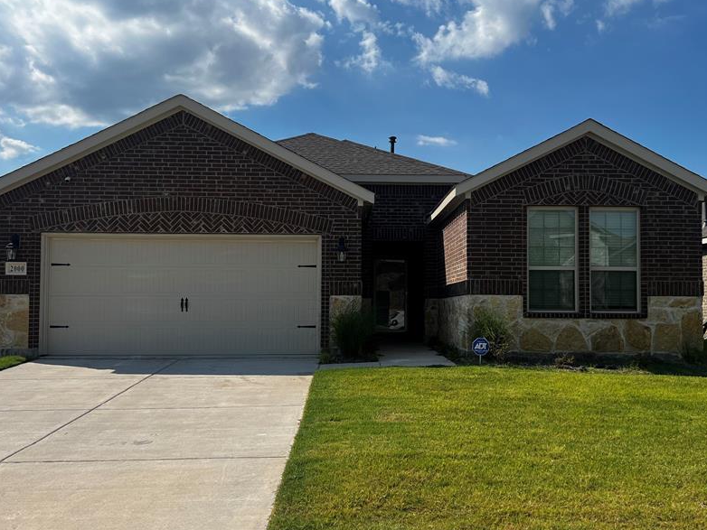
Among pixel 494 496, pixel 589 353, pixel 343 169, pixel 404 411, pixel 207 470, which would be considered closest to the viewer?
pixel 494 496

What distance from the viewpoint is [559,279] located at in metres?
11.3

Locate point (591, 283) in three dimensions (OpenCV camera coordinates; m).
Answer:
(4.31, 0.34, 11.28)

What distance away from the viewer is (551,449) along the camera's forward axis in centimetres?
532

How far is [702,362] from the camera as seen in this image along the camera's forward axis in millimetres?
11065

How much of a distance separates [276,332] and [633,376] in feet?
21.2

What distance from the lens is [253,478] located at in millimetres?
4904

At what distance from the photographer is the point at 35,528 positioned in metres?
4.04

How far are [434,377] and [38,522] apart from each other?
578 cm

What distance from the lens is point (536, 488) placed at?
14.2 feet

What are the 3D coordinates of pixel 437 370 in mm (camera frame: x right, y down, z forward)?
(1294, 1634, 9685)

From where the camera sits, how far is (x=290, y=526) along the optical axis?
3.83 metres

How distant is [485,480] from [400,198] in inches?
471

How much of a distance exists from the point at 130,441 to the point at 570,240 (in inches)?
327

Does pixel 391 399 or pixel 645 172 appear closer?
pixel 391 399

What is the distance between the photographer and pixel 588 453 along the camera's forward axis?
518cm

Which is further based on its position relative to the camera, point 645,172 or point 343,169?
point 343,169

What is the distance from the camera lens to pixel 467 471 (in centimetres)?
472

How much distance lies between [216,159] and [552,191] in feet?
20.8

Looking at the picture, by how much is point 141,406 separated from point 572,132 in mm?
8432

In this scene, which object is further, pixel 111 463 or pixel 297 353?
pixel 297 353

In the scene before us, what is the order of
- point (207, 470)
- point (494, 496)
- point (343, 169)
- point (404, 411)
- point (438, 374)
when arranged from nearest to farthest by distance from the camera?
1. point (494, 496)
2. point (207, 470)
3. point (404, 411)
4. point (438, 374)
5. point (343, 169)

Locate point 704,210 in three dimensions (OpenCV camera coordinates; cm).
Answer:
(1168, -180, 2068)
